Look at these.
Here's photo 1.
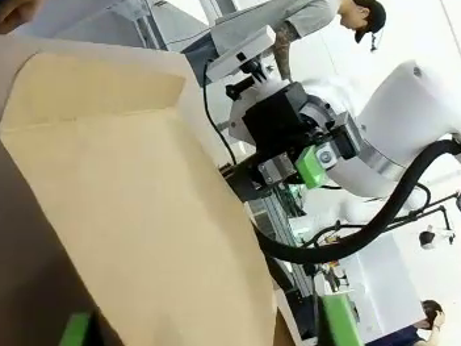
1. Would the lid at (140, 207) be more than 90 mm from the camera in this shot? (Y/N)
Y
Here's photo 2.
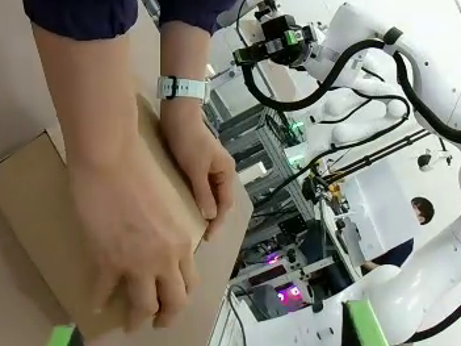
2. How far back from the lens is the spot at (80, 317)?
about 409 mm
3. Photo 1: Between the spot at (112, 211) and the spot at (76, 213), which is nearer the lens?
the spot at (76, 213)
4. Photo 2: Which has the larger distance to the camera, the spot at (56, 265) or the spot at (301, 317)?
the spot at (301, 317)
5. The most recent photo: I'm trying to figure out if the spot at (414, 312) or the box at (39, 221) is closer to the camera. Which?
the box at (39, 221)
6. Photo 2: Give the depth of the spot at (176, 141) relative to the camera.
about 528 mm
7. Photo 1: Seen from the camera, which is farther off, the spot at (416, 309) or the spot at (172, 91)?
the spot at (416, 309)
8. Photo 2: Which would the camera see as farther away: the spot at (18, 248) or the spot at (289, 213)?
the spot at (289, 213)
